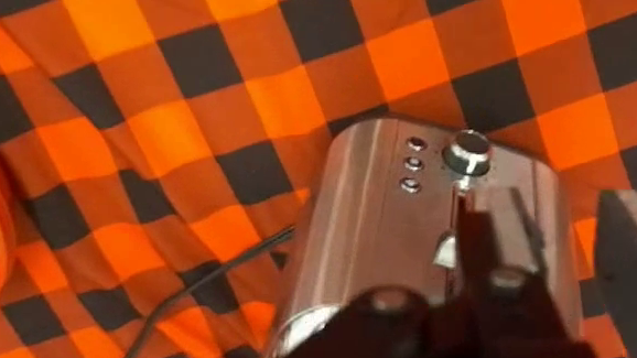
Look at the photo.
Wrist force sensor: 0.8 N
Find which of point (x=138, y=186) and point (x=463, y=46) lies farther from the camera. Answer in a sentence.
Point (x=138, y=186) is deeper.

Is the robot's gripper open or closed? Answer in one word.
Open

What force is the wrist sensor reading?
The wrist force sensor reads 0.8 N.

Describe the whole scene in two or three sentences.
A shiny metallic appliance that looks like a toaster sits on a checkered cloth, with a knob, three small buttons and a lever on its end. A dark cable runs across the cloth beside it. Dark gripper parts reach in from the lower right and cover some of the view.

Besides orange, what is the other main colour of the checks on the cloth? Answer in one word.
Black

